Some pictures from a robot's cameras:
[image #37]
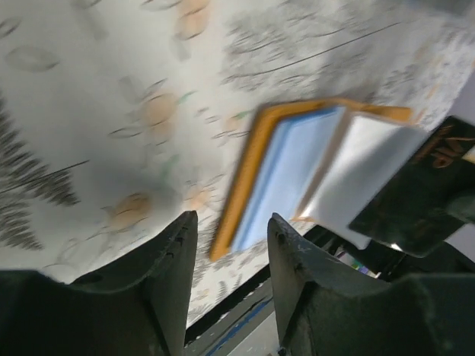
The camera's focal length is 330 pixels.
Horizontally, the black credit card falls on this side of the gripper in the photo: right
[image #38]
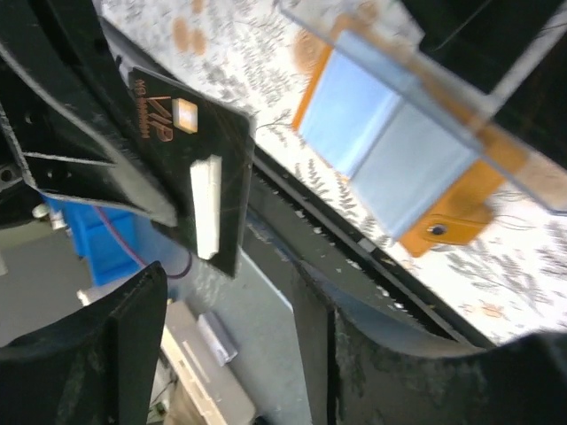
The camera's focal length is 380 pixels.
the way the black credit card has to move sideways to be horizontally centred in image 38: right.
